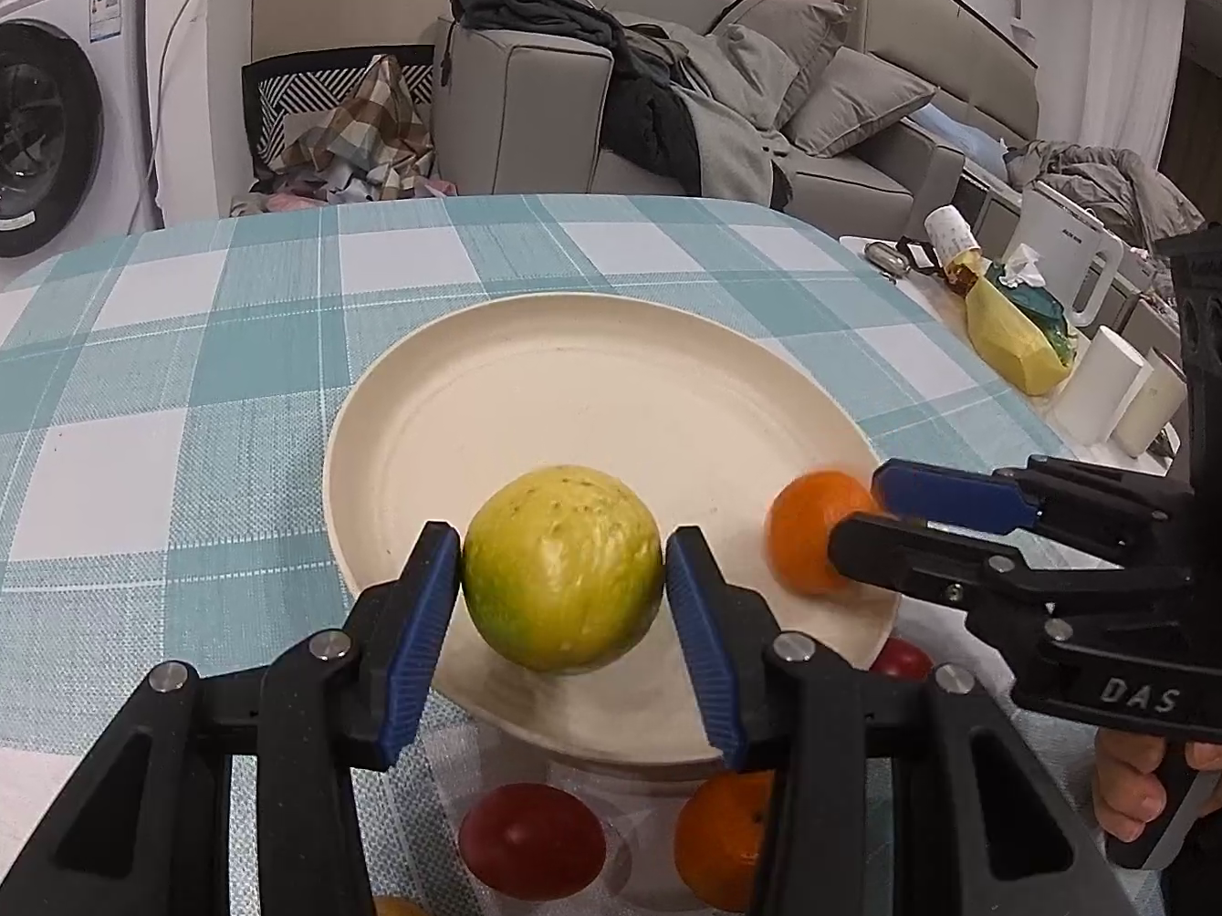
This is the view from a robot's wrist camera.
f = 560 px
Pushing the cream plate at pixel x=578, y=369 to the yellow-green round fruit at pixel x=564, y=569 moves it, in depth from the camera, closer
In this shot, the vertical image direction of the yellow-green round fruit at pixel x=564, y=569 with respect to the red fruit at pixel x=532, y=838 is up.
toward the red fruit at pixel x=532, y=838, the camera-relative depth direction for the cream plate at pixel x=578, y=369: closer
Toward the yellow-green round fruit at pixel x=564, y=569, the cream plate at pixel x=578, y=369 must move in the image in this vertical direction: down.
